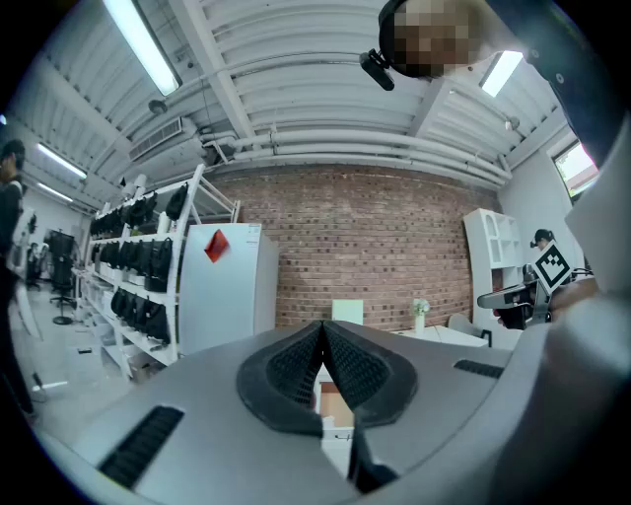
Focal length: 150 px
The distance from the camera to the surface at (x=326, y=209) is 4.7 feet.
The nearer to the camera, of the surface at (x=380, y=216) and the surface at (x=235, y=232), is the surface at (x=235, y=232).
The camera depth at the surface at (x=314, y=233) is 4.6 feet.
In this image, the depth of the surface at (x=231, y=193) is roughly 4.6 feet.
